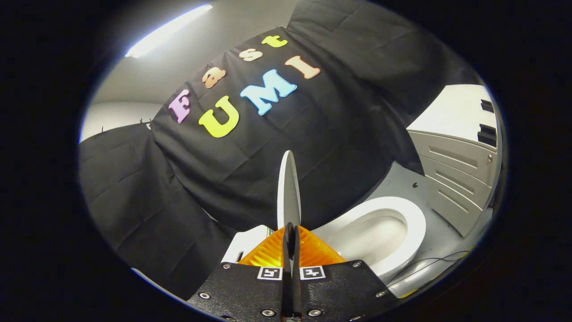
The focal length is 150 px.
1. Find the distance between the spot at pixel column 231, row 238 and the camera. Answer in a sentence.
The spot at pixel column 231, row 238 sits 1001 millimeters from the camera.
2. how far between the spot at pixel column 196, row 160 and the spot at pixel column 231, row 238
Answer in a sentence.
The estimated distance from the spot at pixel column 231, row 238 to the spot at pixel column 196, row 160 is 778 millimeters.
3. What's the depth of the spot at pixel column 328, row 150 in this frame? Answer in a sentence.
The depth of the spot at pixel column 328, row 150 is 1050 millimeters.
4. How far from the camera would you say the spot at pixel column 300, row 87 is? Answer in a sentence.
The spot at pixel column 300, row 87 is at a depth of 945 millimeters.
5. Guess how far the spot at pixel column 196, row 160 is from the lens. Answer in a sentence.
From where the picture was taken, the spot at pixel column 196, row 160 is about 993 millimeters away.
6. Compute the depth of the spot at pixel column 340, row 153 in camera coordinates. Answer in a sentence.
Measured from the camera, the spot at pixel column 340, row 153 is 1064 millimeters away.
